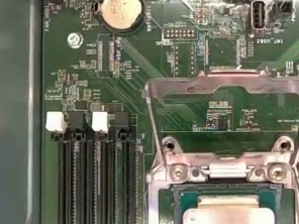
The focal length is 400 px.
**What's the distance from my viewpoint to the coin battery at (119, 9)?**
7.7 inches

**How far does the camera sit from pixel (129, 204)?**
7.7 inches

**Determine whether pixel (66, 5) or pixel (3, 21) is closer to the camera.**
pixel (3, 21)

